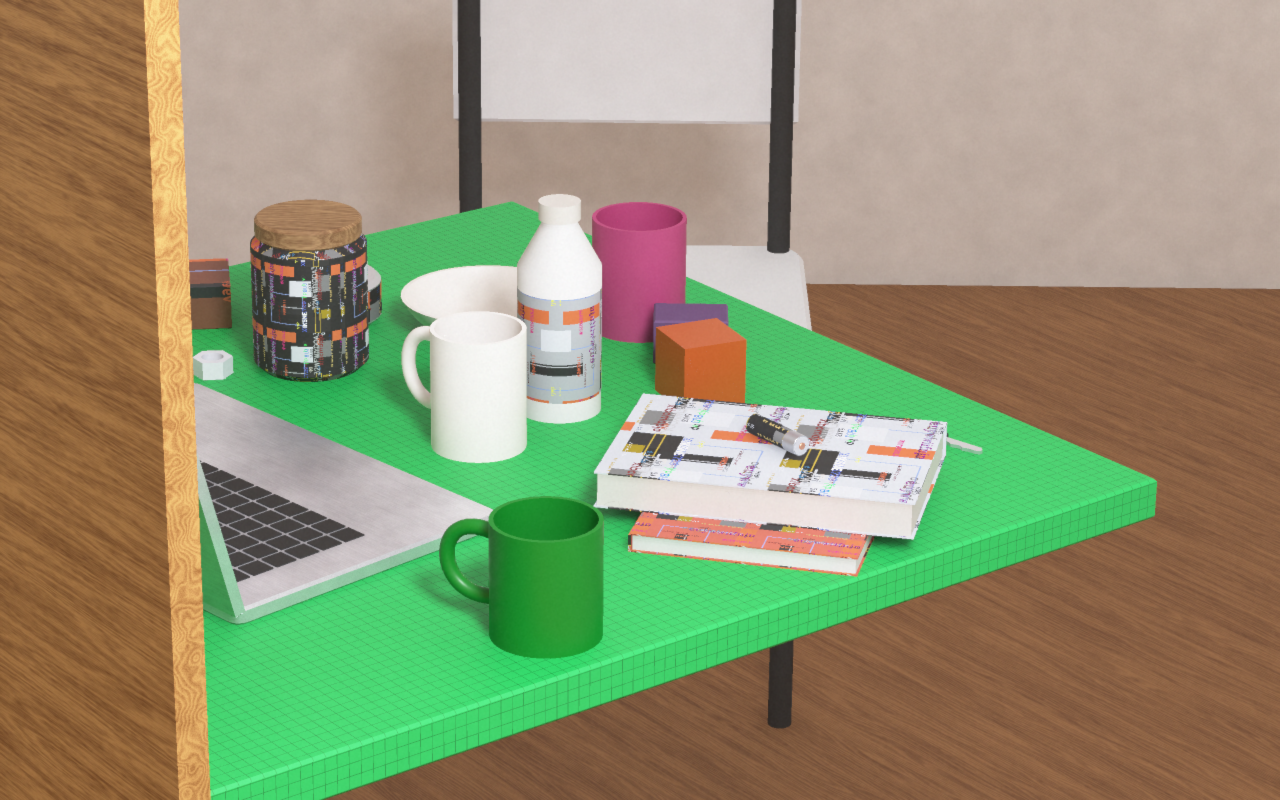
depth of the battery @ (777, 434): 2.30 metres
the box @ (210, 294) z-depth: 2.61 metres
the box @ (210, 294) ↔ the spot at pixel (523, 546) distance: 0.62 metres
greater camera distance (the block @ (700, 361), the spot at pixel (523, 546)): the block @ (700, 361)
